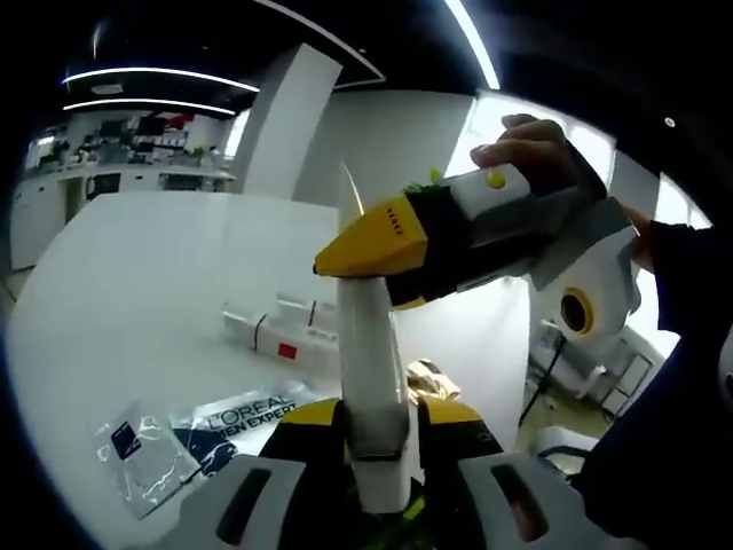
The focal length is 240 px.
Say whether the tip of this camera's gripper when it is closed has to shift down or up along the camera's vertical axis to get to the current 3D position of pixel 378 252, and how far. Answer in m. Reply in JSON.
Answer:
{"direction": "up", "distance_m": 0.065}

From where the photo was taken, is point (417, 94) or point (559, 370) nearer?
point (559, 370)

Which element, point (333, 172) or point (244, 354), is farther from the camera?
point (333, 172)

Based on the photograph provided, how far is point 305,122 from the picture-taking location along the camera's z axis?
228.6 centimetres

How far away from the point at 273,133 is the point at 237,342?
2.789 metres

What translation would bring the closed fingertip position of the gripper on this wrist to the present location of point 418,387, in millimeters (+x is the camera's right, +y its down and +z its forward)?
(42, 44, 93)

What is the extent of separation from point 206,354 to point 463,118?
296.3cm

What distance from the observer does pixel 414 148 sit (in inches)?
96.29

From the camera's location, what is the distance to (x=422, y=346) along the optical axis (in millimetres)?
293

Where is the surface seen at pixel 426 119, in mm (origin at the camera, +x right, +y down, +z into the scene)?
(573, -1985, 2310)

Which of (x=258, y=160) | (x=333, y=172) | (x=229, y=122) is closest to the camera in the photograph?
(x=258, y=160)

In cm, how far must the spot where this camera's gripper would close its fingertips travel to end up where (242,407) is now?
9.4

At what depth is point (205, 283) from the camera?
243 millimetres

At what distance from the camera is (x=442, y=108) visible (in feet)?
7.167

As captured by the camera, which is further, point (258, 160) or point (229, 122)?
point (229, 122)

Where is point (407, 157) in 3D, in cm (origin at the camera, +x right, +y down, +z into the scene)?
(33.9, -151.8, 250.8)

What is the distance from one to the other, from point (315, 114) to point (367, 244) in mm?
3147

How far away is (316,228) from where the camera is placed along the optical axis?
0.698 metres

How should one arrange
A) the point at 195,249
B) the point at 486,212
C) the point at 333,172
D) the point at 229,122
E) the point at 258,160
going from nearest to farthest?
1. the point at 486,212
2. the point at 195,249
3. the point at 258,160
4. the point at 333,172
5. the point at 229,122

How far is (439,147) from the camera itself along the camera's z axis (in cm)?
230.2

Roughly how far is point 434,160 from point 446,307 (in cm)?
243.5

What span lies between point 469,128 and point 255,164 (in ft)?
7.792

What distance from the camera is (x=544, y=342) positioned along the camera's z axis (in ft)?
4.782

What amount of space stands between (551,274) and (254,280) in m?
0.324

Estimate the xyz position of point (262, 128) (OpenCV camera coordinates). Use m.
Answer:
(-1.233, -1.712, 1.970)

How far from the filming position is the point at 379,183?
8.952 feet

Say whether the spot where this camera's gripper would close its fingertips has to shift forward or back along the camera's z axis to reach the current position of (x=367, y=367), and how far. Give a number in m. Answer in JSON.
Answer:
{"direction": "back", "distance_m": 0.026}
